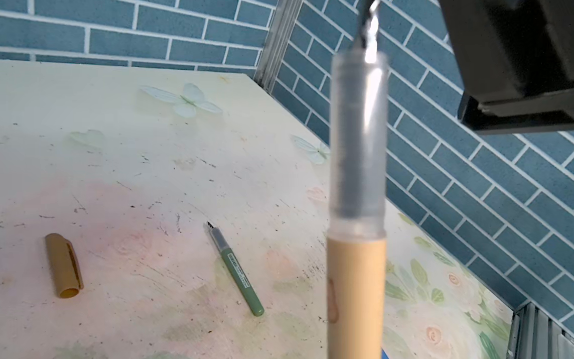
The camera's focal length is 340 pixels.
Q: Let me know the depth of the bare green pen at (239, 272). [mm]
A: 362 mm.
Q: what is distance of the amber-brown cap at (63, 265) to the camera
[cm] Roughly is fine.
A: 31 cm.
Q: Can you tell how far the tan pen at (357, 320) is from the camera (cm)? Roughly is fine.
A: 6 cm.
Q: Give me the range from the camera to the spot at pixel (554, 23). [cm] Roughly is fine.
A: 7 cm.
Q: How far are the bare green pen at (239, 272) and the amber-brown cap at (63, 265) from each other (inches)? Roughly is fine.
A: 6 in.
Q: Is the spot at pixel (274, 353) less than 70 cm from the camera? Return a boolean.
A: True
